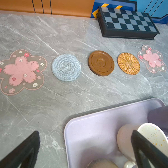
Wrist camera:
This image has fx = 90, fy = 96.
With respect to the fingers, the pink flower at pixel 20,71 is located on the left.
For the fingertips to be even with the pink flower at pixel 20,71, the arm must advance 229 millimeters.
